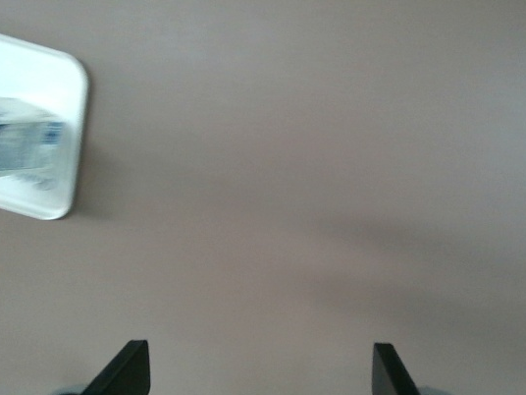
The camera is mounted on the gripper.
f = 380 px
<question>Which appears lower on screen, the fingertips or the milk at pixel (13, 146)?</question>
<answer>the fingertips</answer>
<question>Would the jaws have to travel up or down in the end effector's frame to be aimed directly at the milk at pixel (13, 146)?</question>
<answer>up</answer>
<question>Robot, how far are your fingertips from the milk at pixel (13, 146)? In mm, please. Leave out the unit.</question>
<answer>425</answer>
